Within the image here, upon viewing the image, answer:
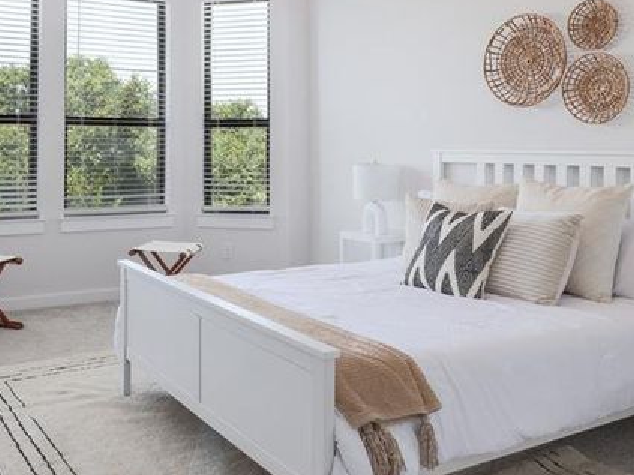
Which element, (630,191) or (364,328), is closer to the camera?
(364,328)

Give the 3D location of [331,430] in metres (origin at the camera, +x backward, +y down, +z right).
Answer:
(-2.01, 0.53, 0.03)

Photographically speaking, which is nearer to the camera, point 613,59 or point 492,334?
point 492,334

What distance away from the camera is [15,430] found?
287 cm

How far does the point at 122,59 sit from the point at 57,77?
1.85 feet

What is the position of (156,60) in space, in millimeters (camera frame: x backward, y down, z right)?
(-5403, -1444, -1309)

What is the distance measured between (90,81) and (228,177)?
4.38 feet

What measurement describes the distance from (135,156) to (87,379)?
92.0 inches

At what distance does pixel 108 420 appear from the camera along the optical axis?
3.03 meters

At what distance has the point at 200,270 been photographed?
5.56 meters

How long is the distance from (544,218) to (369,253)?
72.7 inches

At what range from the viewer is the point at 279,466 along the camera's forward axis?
7.23 feet

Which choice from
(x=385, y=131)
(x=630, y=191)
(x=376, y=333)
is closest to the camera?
(x=376, y=333)

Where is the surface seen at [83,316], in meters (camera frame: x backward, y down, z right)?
(-4.75, 0.56, -1.65)

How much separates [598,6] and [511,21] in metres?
0.50

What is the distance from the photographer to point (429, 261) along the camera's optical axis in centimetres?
322

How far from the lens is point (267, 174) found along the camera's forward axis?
5.53m

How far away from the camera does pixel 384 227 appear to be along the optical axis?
15.4 feet

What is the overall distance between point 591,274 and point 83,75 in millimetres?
3774

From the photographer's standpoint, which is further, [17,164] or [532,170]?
[17,164]

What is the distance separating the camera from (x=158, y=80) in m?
5.44

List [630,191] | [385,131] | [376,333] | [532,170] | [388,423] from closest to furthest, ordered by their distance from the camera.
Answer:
[388,423] < [376,333] < [630,191] < [532,170] < [385,131]

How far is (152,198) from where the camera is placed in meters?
5.50
